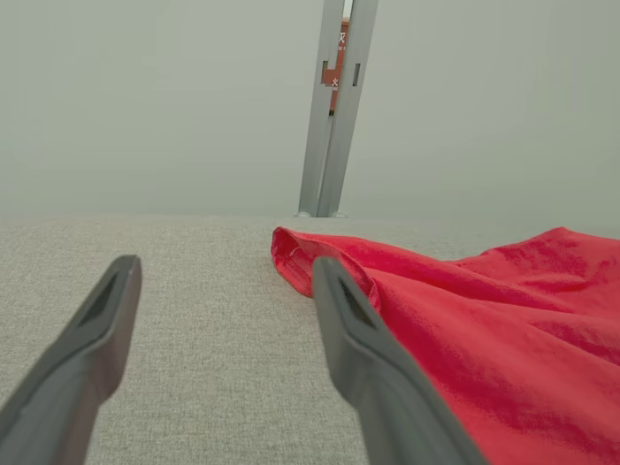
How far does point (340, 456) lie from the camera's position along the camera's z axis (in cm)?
22.5

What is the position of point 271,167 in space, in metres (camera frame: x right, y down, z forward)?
(-0.069, -0.115, 0.766)

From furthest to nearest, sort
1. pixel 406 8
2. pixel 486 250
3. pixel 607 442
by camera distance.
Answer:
pixel 406 8
pixel 486 250
pixel 607 442

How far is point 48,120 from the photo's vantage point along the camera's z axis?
25.18 inches

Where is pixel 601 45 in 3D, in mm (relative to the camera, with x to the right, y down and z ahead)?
(461, -300, 800)

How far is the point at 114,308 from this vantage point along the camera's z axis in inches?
3.07

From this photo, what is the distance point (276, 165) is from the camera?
767 mm

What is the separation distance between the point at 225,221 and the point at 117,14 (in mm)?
401

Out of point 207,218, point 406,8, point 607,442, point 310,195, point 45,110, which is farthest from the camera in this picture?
point 310,195

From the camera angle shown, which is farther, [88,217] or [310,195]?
[310,195]

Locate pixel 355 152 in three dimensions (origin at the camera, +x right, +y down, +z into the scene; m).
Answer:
(0.075, -0.139, 0.790)

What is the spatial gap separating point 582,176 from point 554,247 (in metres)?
0.60

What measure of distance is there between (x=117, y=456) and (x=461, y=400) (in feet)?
0.64

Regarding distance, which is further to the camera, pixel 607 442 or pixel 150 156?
pixel 150 156

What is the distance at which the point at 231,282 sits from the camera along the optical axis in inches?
13.45

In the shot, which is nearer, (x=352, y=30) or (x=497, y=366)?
(x=497, y=366)

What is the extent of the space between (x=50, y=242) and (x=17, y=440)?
0.38 metres

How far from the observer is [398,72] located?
0.74 meters

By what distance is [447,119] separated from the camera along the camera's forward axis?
799 millimetres

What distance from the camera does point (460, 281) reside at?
354 mm

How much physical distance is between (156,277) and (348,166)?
52.5 centimetres

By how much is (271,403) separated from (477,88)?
2.285ft

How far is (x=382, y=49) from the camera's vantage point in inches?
28.42
